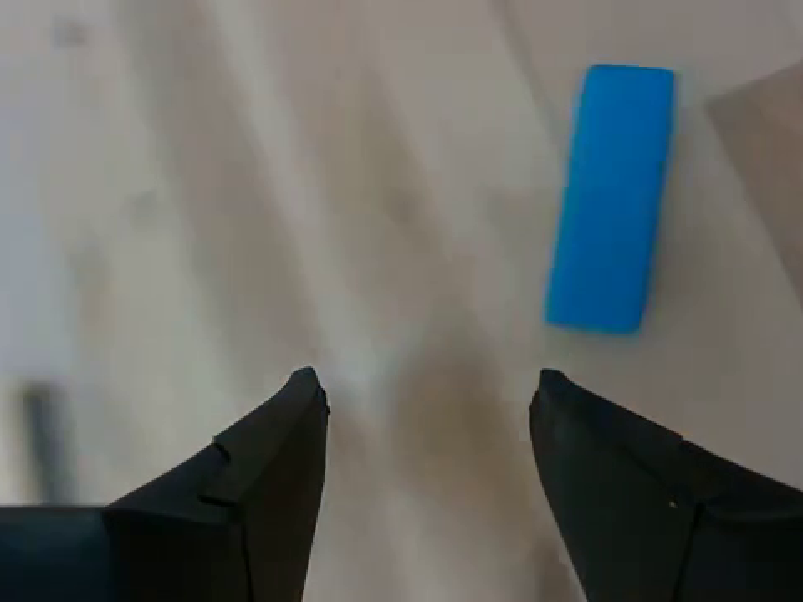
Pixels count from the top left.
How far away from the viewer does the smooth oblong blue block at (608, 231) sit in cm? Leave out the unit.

15.1

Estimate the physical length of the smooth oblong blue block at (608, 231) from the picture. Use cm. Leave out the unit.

7.6

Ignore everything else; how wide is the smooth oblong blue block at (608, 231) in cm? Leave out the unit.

2.6

